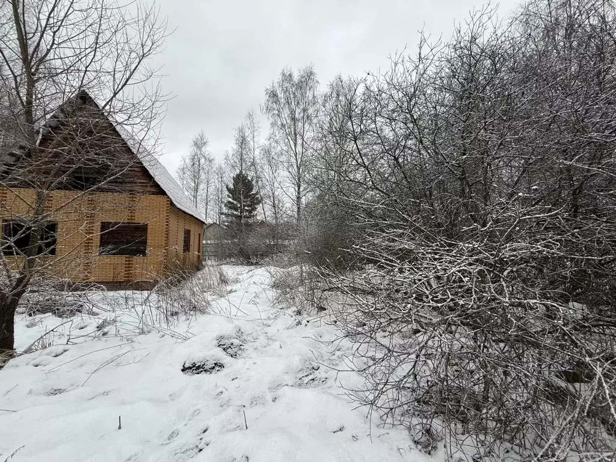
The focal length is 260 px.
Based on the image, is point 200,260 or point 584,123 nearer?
point 584,123

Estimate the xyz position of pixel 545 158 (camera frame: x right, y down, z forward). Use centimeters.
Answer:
(263, -80, 288)

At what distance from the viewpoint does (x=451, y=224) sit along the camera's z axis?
3.15m

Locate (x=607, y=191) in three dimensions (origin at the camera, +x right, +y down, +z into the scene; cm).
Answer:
(302, -40, 262)

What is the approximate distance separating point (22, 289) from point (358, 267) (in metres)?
4.89

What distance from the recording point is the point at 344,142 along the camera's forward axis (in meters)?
5.68

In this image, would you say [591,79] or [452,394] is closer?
[452,394]

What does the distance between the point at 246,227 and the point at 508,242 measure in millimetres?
18596

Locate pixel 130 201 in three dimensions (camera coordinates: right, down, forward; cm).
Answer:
(-364, -61, 535)

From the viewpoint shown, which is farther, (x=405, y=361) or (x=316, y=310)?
(x=316, y=310)

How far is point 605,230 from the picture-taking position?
2.42 metres

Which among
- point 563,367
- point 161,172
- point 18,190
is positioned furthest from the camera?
point 161,172

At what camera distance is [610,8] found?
333 cm

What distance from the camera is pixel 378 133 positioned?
494 centimetres

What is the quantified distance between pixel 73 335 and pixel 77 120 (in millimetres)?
3165

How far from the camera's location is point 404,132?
4719mm

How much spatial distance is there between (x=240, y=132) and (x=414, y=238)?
72.1ft

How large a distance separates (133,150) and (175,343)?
2878 mm

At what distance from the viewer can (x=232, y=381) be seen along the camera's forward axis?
116 inches

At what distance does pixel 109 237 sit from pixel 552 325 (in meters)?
10.6

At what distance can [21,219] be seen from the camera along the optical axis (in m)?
3.16

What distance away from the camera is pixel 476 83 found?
13.0ft

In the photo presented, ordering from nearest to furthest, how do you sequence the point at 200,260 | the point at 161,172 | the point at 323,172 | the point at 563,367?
1. the point at 563,367
2. the point at 323,172
3. the point at 161,172
4. the point at 200,260
